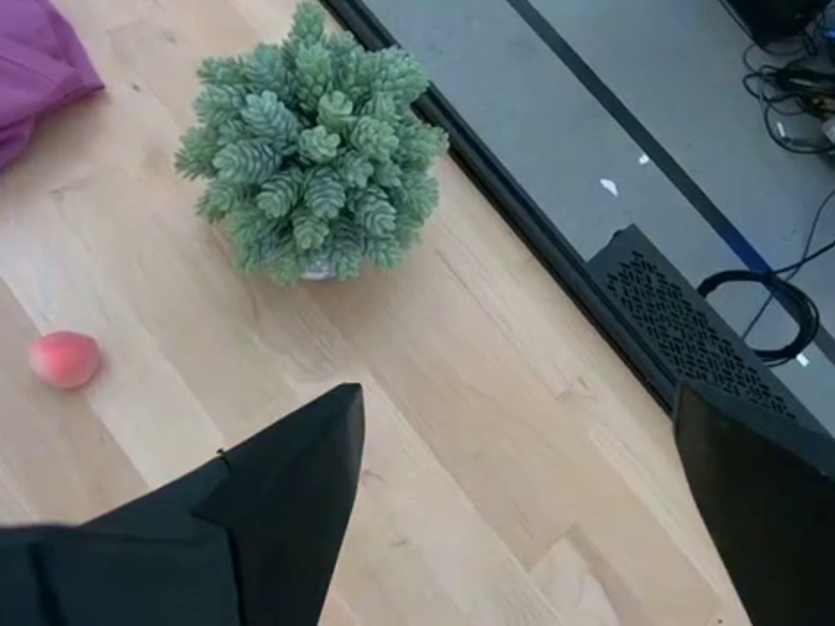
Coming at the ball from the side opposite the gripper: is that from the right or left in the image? left
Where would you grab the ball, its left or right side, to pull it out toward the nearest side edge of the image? left
